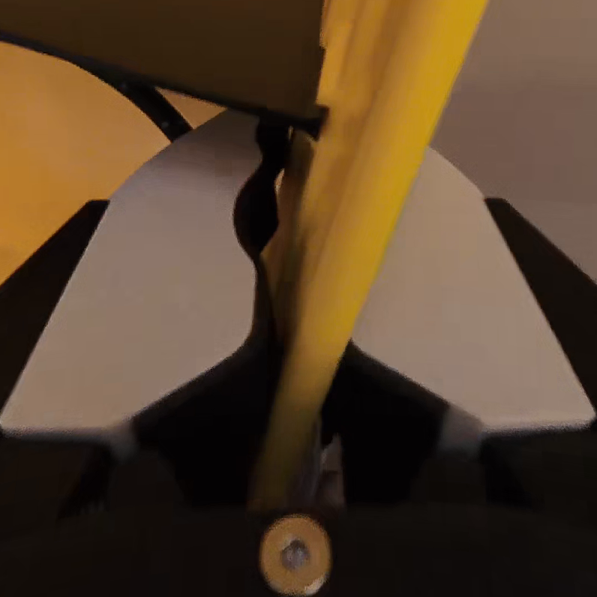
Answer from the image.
<question>For the surface at (388, 356) and the surface at (4, 127), whose distance to the camera is larger?</question>
<answer>The surface at (4, 127)</answer>
<question>How much distance separates the camera from the surface at (169, 58), in inches?</question>
<answer>3.3 inches</answer>
<question>How far does the surface at (266, 76) lie from the point of view of this shot, in inches?</question>
<answer>3.4 inches</answer>
<question>Where along the depth axis is the surface at (450, 271), counting from the camera, in inches?</question>
<answer>3.3 inches</answer>
<question>How far into the scene is the surface at (196, 328), counting from the camera, in inches?</question>
<answer>3.1 inches</answer>
